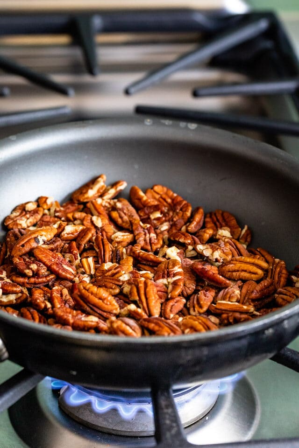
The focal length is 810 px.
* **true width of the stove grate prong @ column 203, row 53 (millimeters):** 15
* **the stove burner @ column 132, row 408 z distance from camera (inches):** 19.0
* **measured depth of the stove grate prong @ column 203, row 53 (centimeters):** 75.0
